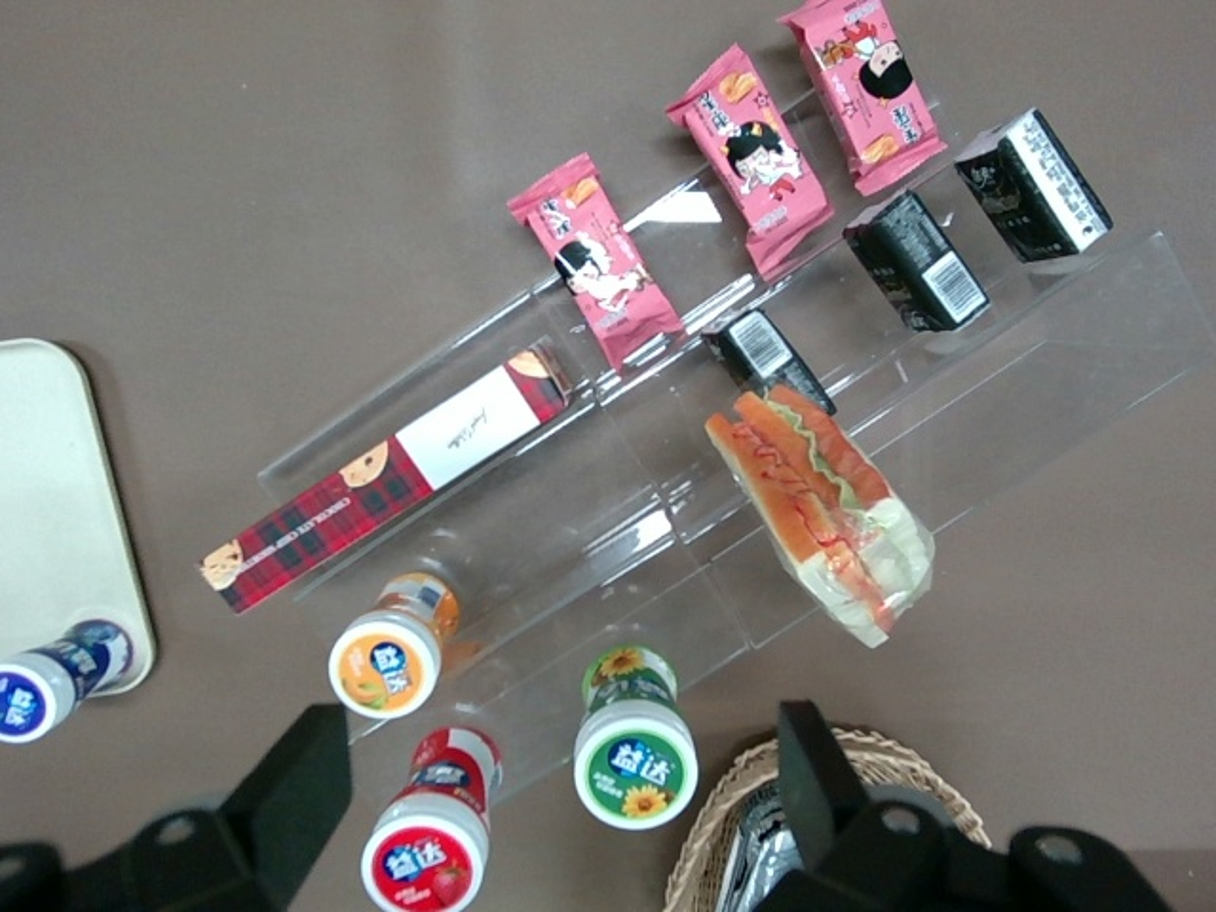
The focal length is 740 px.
- Tell me how long the sandwich is, end to end.
[A] 12.5 cm
[B] 36.4 cm
[C] 21.3 cm
- [A] 12.5 cm
- Please work out how wide the sandwich is.
[A] 10.7 cm
[B] 5.0 cm
- [B] 5.0 cm
- Which sits closer to the camera, the beige tray or the sandwich, in this frame?
[A] the beige tray
[B] the sandwich
- [B] the sandwich
